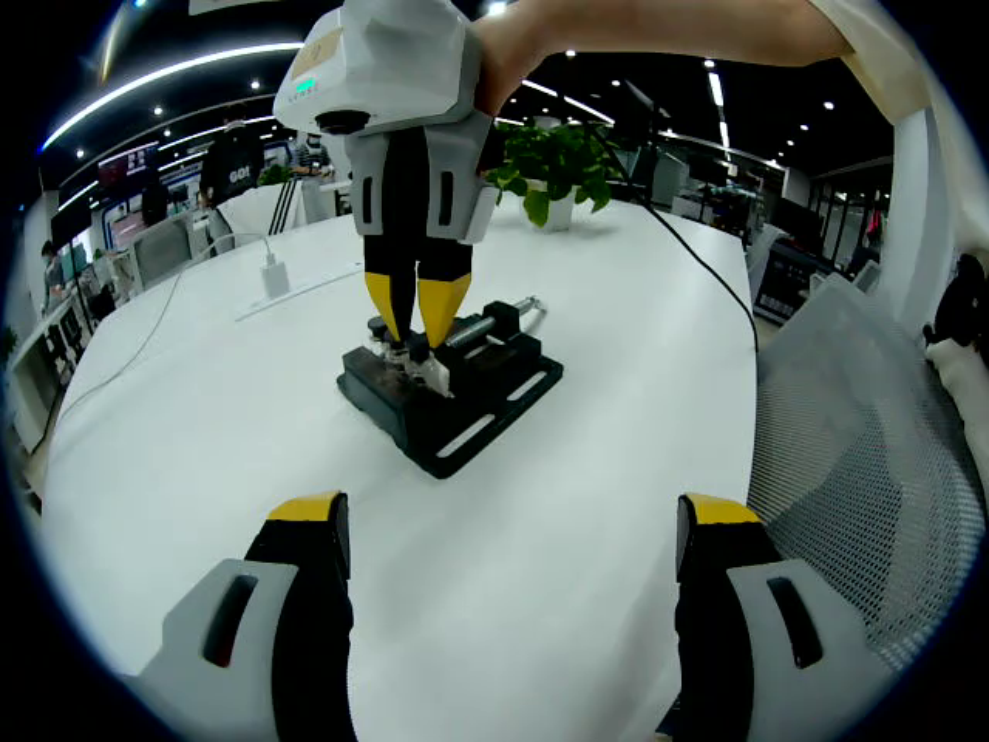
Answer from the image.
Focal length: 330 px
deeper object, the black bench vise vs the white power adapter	The white power adapter.
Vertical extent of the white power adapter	2 in.
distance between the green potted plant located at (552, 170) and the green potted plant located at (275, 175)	124 in.
